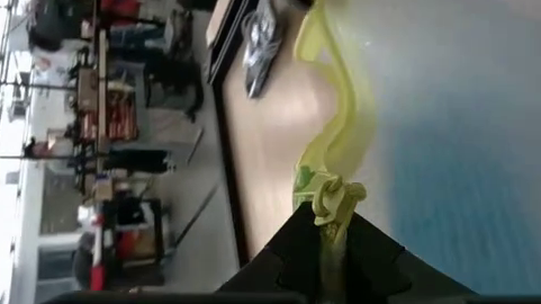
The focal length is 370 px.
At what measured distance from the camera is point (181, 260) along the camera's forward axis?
4.302m

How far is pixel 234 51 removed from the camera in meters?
0.671

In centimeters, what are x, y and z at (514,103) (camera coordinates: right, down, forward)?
(15.5, -3.1, 22.0)

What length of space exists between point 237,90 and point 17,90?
4.546 metres

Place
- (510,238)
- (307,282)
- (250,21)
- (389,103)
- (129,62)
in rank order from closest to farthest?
(307,282) < (510,238) < (389,103) < (250,21) < (129,62)

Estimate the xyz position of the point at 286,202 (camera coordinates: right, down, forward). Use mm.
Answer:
(22, 68, 494)

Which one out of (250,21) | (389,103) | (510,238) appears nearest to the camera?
(510,238)

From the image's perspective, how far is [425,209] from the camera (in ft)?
0.917

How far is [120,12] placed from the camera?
13.788 ft

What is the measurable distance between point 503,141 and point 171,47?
4.204 meters

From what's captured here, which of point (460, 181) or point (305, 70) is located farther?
point (305, 70)

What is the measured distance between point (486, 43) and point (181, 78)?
3.717 m

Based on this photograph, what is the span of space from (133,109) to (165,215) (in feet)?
5.001

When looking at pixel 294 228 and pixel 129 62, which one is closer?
pixel 294 228

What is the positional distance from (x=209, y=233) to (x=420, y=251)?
3.387m

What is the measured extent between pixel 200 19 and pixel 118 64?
974 millimetres

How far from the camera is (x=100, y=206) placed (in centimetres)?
423.0

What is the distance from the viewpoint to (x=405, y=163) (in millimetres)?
301

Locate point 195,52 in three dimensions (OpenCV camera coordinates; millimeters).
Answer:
(-788, -1050, 3901)

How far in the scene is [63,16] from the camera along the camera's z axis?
4173 millimetres

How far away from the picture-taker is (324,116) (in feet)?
1.362

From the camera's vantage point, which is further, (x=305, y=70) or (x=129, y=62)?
(x=129, y=62)

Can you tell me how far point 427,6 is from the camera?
0.284 metres
